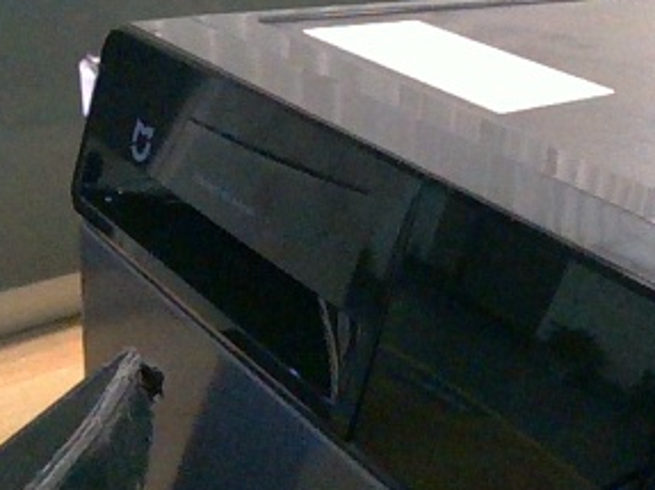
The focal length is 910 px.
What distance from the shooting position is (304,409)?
1.102 ft

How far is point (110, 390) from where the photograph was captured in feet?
0.309

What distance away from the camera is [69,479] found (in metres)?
0.084

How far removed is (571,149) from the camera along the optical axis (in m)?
0.314

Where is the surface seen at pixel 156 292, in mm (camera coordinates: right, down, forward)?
(-72, 20, 403)

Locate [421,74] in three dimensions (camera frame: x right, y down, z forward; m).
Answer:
(0.040, -0.073, 0.384)

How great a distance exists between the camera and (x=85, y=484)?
88 mm

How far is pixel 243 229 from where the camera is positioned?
1.156 ft

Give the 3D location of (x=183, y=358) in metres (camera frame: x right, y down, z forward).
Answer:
(-0.059, 0.047, 0.398)

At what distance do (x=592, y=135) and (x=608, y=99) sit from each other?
57 mm

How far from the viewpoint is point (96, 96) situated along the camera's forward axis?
0.426 metres

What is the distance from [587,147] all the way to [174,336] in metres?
0.192

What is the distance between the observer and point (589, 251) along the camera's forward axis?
0.231 meters

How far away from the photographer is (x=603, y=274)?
226 mm
